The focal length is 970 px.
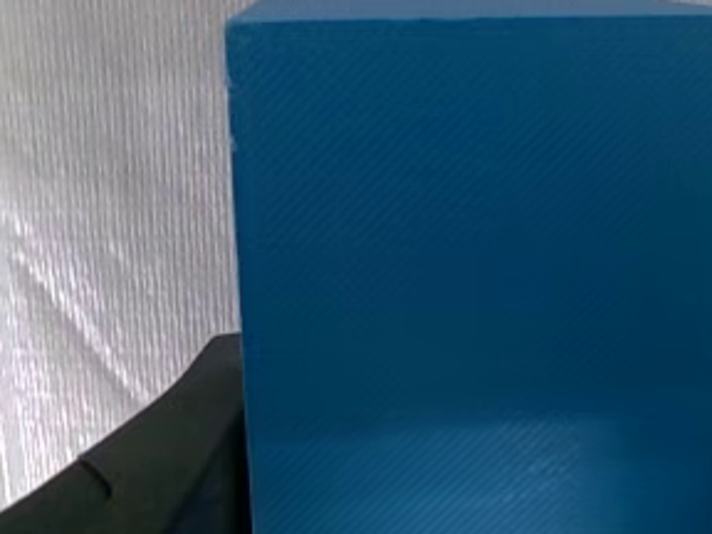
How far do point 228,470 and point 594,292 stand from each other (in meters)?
0.032

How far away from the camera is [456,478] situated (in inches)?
3.20

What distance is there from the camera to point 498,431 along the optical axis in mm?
80

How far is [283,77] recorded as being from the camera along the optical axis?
0.233 ft

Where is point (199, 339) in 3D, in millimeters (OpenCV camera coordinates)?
(-23, 11, 143)

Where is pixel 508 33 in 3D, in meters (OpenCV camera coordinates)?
(0.011, -0.017, 0.070)

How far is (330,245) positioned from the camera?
75 mm

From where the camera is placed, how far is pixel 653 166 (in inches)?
2.88

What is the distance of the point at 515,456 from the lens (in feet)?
0.265

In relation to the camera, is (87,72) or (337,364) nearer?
(337,364)

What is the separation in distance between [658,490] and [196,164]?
0.078m

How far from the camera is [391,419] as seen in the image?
0.080m

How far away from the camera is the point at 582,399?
0.260 feet

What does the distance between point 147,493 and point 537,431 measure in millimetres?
32

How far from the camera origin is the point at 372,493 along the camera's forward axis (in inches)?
3.21

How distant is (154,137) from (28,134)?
0.058ft

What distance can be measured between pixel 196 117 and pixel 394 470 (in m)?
0.069

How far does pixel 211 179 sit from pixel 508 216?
0.069 meters

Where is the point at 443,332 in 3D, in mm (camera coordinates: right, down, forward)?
(7, 5, 77)

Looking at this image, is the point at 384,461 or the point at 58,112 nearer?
the point at 384,461

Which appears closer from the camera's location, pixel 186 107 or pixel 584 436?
pixel 584 436
